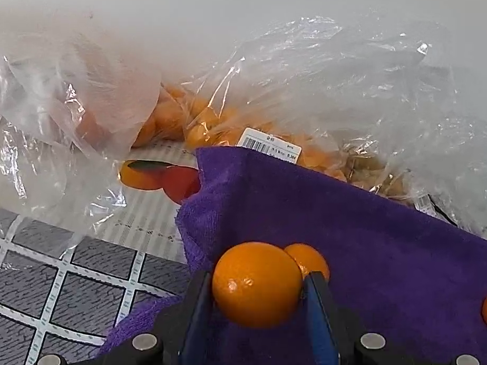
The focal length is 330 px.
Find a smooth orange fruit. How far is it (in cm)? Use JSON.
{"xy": [257, 285], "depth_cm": 10.2}
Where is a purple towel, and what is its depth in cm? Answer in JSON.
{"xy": [368, 248], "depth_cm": 26.5}
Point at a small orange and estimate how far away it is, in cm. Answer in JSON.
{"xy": [308, 259], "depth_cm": 19.5}
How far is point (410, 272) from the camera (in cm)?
25.7
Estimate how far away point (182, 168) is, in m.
0.285
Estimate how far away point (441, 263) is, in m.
0.278
